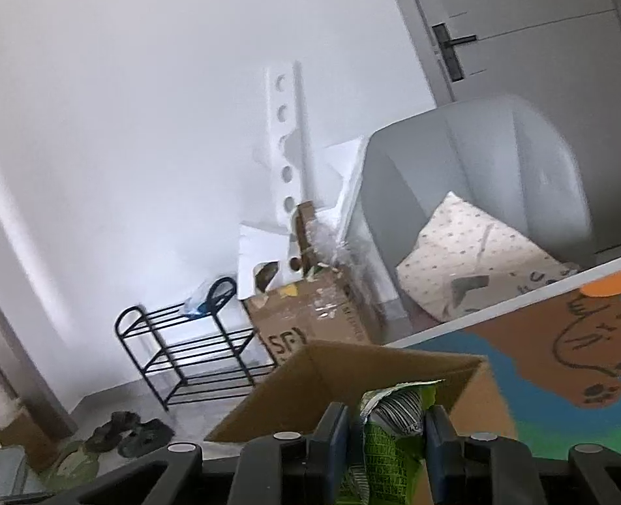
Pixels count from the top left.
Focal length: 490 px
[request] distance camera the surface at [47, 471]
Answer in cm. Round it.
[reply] About 221 centimetres
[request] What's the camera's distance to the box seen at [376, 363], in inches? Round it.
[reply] About 13 inches
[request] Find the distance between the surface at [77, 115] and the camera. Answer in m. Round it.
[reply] About 2.02 metres
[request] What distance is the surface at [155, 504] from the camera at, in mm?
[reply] About 67 millimetres
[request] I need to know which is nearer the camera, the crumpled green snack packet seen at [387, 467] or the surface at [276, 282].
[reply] The crumpled green snack packet seen at [387, 467]
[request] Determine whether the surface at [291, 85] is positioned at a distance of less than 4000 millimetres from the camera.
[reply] Yes
